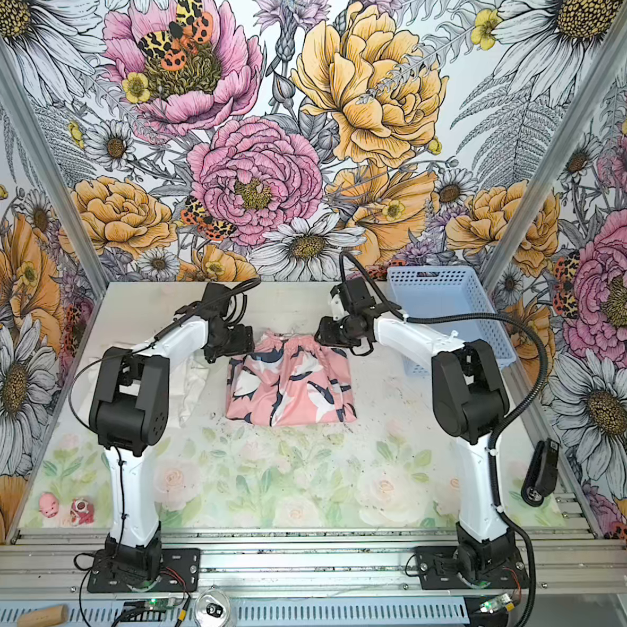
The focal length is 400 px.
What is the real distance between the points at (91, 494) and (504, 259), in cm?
122.3
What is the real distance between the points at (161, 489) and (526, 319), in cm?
101.7
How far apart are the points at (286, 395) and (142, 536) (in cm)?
41.3
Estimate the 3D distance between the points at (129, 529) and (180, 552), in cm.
18.8
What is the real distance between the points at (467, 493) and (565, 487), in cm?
40.3
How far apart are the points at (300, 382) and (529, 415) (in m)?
0.562
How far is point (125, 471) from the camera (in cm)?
58.3
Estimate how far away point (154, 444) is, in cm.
57.2
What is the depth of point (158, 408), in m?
0.561
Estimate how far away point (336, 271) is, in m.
1.249
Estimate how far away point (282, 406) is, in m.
0.929
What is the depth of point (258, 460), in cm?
89.2
